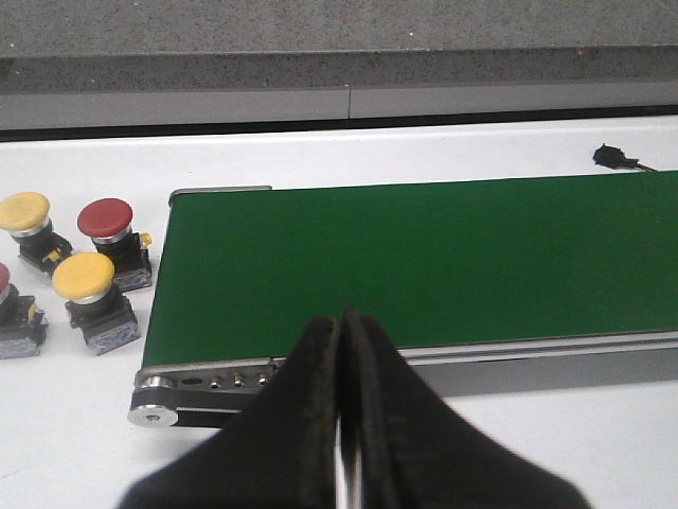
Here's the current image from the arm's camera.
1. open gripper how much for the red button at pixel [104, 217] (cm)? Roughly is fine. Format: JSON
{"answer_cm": 4}
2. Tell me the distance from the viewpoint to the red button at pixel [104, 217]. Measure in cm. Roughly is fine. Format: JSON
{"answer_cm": 38}
